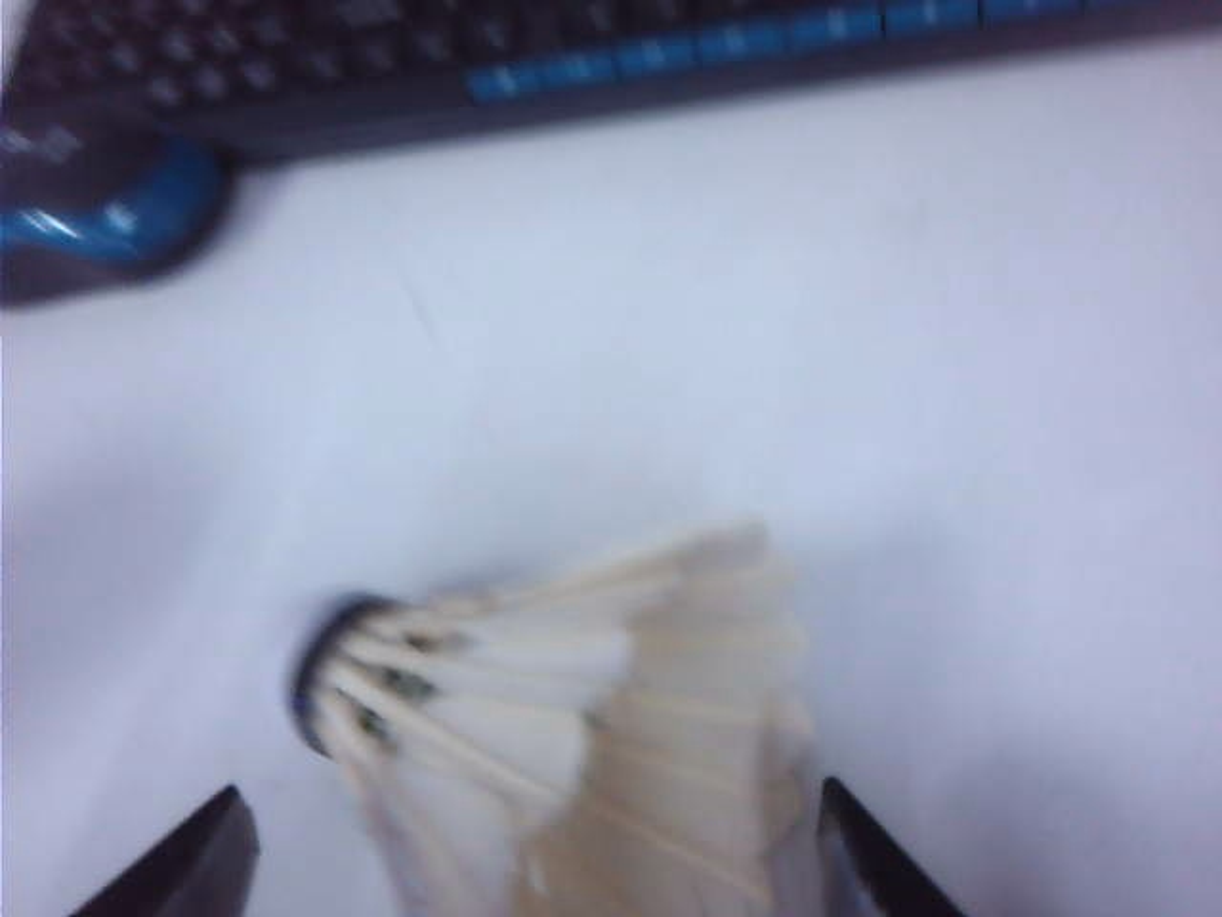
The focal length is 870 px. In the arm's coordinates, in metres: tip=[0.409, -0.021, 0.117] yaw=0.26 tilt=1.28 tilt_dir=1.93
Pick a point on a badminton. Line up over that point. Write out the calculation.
Badminton: at (575, 734)
Where the gripper would land: (640, 893)
Error right in the image: about -0.009 m
Error up in the image: about 0.023 m
Image right, in the arm's axes = (cos(yaw), sin(yaw)) = (cos(0.26), sin(0.26)) = (0.966, 0.257)
Image up, in the arm's axes = (-sin(yaw), cos(yaw)) = (-0.257, 0.966)
Move = error right * image right + error up * image up = -0.009 * (0.966, 0.257) + 0.023 * (-0.257, 0.966) = (-0.015, 0.020) m
Goal = tip + move = (0.409, -0.021) + (-0.015, 0.020) = (0.394, -0.001) m
Distance to move = sqrt((-0.015)^2 + 0.020^2) = 0.025 m
Lined up before the move (within 0.02 m)? 0.025 >= 0.02, so no
